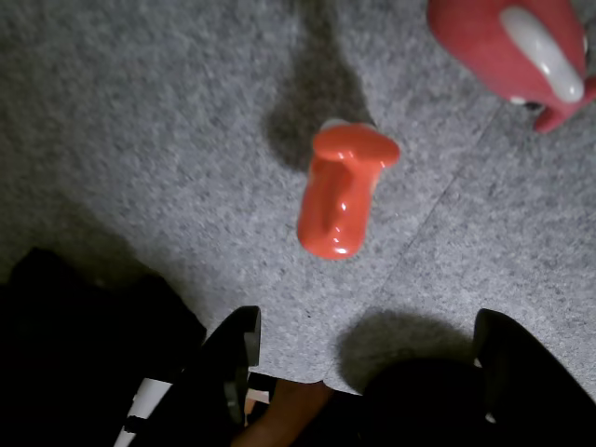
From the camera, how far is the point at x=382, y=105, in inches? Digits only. 5.9
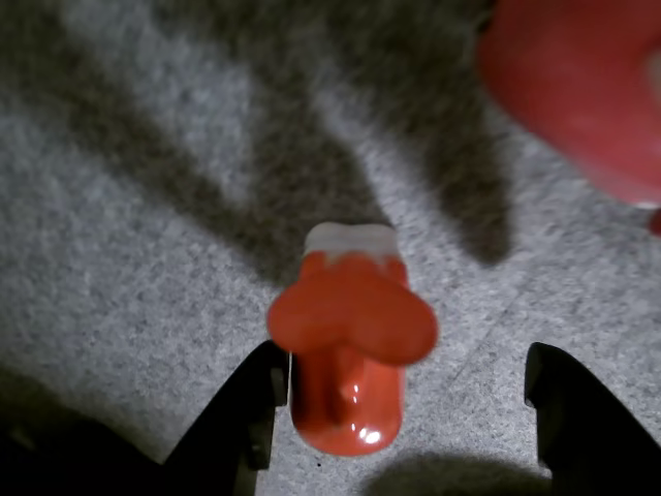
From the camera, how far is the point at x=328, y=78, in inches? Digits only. 3.8
